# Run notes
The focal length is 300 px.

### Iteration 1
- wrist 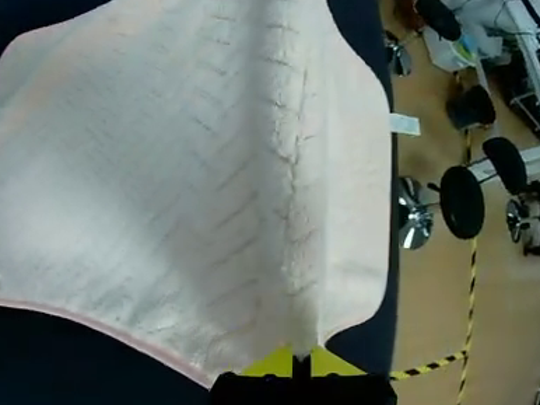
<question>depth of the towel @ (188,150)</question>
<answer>0.7 ft</answer>
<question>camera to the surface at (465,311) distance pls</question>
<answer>4.6 ft</answer>
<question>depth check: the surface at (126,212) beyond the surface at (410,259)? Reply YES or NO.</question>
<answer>NO</answer>
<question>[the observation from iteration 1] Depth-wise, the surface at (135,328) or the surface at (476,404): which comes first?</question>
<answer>The surface at (135,328)</answer>
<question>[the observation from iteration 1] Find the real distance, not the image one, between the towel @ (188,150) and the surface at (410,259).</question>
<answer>4.5 ft</answer>

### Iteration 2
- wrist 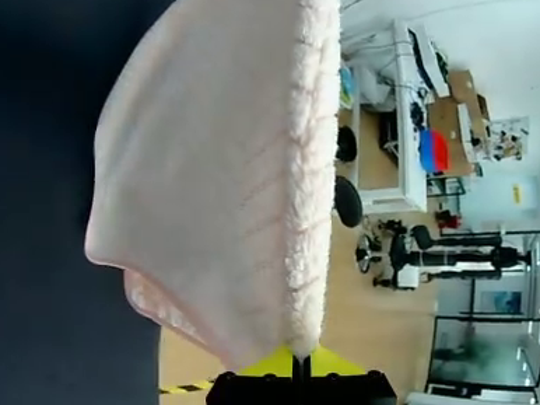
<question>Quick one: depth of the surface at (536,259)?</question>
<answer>10.1 ft</answer>
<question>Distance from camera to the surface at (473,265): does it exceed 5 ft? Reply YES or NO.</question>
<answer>YES</answer>
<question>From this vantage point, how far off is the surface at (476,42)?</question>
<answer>6.2 ft</answer>
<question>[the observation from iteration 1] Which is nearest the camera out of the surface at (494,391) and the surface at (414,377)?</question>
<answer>The surface at (414,377)</answer>
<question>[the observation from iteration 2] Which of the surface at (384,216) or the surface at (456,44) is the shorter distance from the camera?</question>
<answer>The surface at (456,44)</answer>

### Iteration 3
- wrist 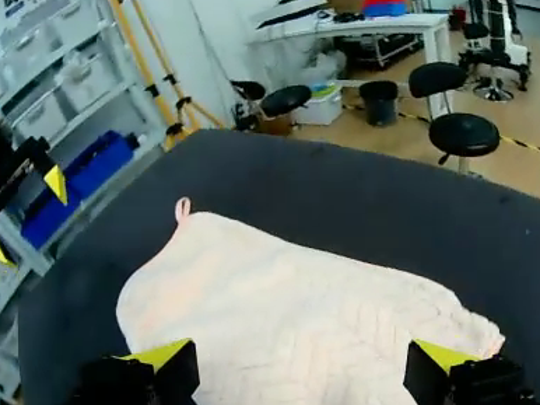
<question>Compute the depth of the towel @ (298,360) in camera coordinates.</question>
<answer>0.6 ft</answer>
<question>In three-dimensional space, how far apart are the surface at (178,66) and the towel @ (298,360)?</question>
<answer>8.0 ft</answer>
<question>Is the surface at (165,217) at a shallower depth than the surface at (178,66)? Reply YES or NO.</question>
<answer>YES</answer>

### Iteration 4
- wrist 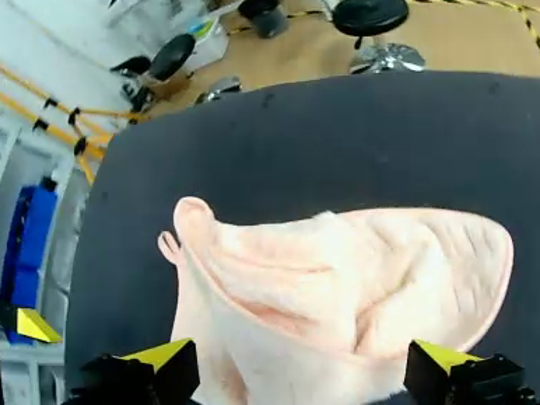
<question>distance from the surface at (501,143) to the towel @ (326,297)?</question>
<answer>0.7 ft</answer>
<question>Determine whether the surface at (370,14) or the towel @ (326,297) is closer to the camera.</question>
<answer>The towel @ (326,297)</answer>
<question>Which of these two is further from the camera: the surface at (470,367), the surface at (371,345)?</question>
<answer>The surface at (371,345)</answer>

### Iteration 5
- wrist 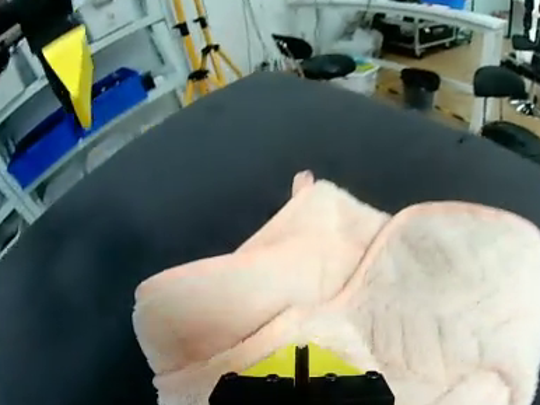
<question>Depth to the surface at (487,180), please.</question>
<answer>0.8 ft</answer>
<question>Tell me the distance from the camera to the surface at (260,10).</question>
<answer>6.6 ft</answer>
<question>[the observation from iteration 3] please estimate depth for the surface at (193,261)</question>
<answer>1.0 ft</answer>
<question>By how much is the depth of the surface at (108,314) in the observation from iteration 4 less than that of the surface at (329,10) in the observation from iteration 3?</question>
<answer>4.9 ft</answer>
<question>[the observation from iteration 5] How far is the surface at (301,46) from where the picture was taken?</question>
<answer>4.1 ft</answer>
